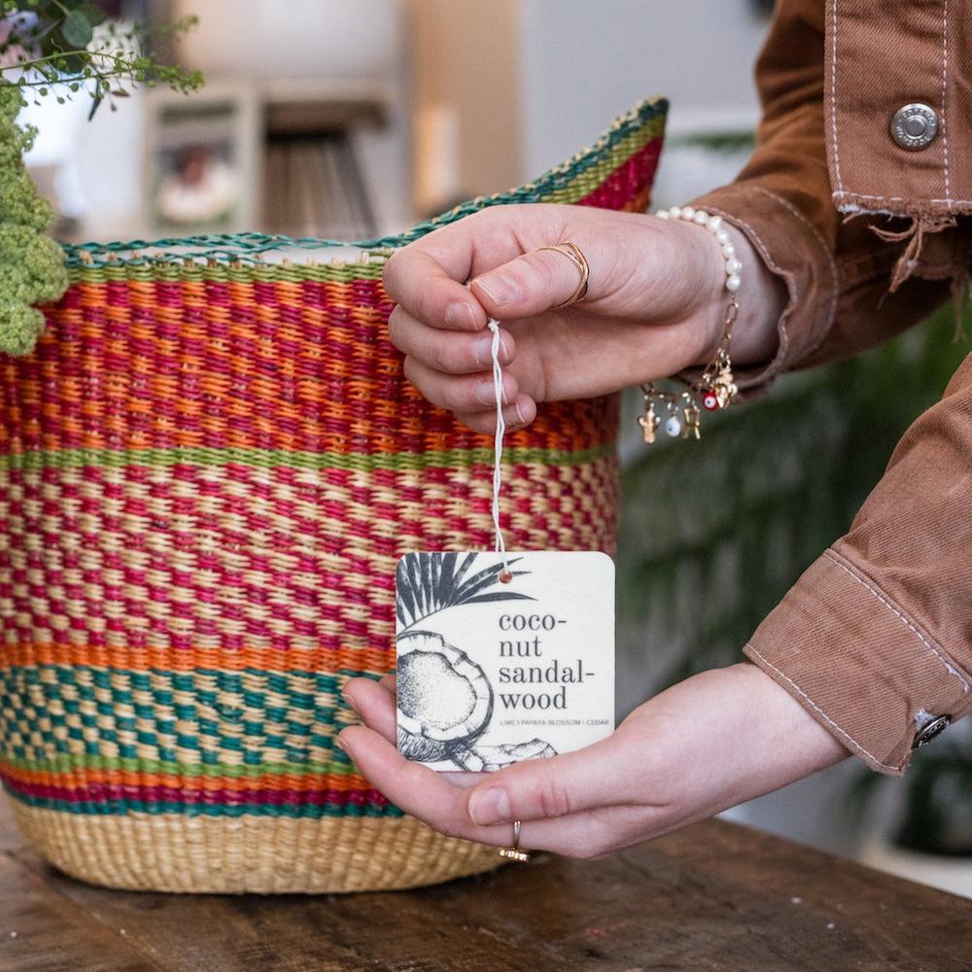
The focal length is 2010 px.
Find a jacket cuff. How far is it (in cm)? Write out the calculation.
Location: (788, 263)
Endpoints: (759, 186), (804, 359)
Size in pixels = sqrt((804 - 759)**2 + (359 - 186)**2) = 179 px
Physical size ~ 6.9 cm
Distance from the camera = focal length * physical size / size in pixels = 2010 * 6.9 / 179 = 77.5 cm
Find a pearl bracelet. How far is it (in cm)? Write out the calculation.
Location: (719, 365)
Endpoints: (682, 437), (721, 218)
Size in pixels = sqrt((721 - 682)**2 + (437 - 218)**2) = 222 px
Physical size ~ 8.2 cm
Distance from the camera = focal length * physical size / size in pixels = 2010 * 8.2 / 222 = 74.2 cm
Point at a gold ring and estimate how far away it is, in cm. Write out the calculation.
Location: (578, 263)
Endpoints: (566, 240), (579, 301)
Size in pixels = sqrt((579 - 566)**2 + (301 - 240)**2) = 62 px
Physical size ~ 2.0 cm
Distance from the camera = focal length * physical size / size in pixels = 2010 * 2.0 / 62 = 64.8 cm
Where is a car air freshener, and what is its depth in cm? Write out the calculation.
Location: (504, 647)
Endpoints: (493, 768), (497, 325)
Size in pixels = sqrt((497 - 493)**2 + (768 - 325)**2) = 443 px
Physical size ~ 13.6 cm
Distance from the camera = focal length * physical size / size in pixels = 2010 * 13.6 / 443 = 61.7 cm
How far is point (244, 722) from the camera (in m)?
0.706
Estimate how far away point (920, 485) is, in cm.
61.2
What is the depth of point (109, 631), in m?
0.704
